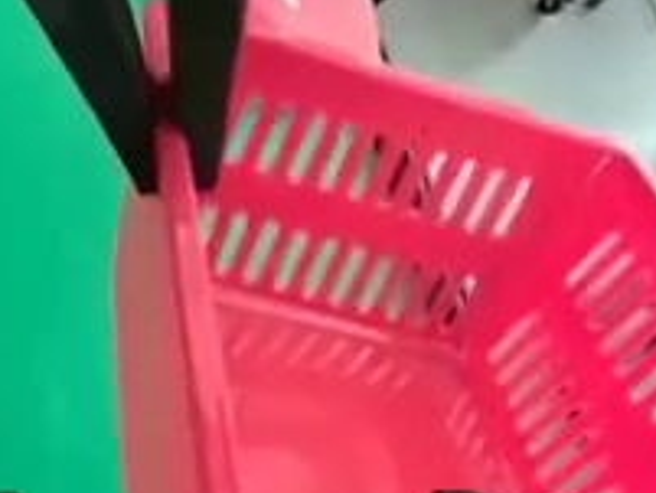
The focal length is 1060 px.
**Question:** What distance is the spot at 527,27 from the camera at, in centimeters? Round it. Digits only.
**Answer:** 389

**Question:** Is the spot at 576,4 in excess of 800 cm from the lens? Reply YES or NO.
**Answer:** NO

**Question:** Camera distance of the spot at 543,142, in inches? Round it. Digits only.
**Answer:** 10

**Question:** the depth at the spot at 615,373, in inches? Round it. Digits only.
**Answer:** 10

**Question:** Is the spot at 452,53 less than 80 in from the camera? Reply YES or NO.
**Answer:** NO

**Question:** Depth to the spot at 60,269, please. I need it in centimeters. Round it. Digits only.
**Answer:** 38

